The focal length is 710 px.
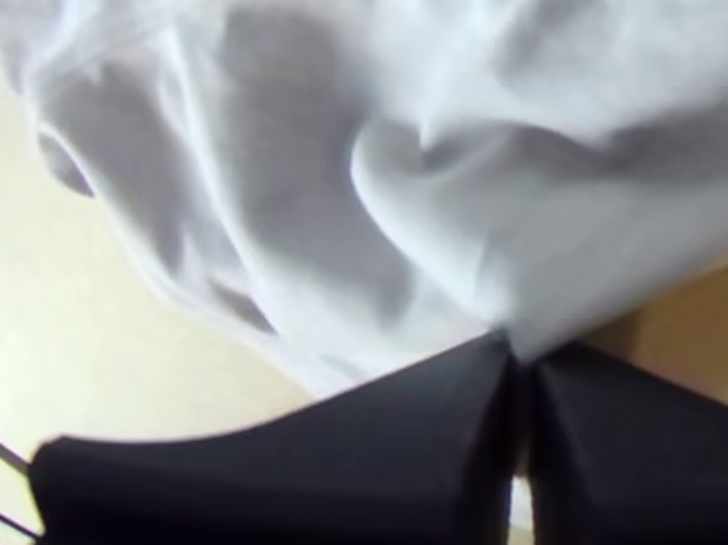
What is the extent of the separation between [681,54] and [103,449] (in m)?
0.098

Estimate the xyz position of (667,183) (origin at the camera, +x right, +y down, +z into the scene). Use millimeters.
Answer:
(49, -14, 107)

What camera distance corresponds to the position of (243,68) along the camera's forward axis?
142mm

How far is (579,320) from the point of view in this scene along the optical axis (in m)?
0.111

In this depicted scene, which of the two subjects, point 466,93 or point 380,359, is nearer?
point 466,93

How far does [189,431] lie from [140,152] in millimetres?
113

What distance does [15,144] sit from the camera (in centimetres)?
22.3

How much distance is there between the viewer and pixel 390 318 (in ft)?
0.482

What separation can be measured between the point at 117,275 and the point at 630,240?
0.547 feet

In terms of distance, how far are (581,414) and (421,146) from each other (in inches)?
2.92

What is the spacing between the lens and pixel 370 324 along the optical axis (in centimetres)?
14.9

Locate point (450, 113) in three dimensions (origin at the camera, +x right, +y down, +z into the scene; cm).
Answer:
(1.5, -2.9, 12.4)

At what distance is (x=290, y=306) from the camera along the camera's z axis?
156mm

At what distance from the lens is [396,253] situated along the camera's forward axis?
0.142m

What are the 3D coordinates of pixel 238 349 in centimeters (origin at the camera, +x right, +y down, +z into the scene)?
(-3.7, 2.3, 20.5)

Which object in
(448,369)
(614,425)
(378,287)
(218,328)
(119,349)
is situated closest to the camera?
(614,425)

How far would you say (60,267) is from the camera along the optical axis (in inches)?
9.41

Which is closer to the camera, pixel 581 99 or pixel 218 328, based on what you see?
pixel 581 99

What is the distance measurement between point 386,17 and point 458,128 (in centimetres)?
2.6

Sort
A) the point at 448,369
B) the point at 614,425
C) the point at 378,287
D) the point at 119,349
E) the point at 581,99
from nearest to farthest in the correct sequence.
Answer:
the point at 614,425
the point at 448,369
the point at 581,99
the point at 378,287
the point at 119,349

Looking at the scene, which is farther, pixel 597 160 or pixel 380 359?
pixel 380 359

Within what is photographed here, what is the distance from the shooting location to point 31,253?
246 millimetres

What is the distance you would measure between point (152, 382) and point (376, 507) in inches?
8.44
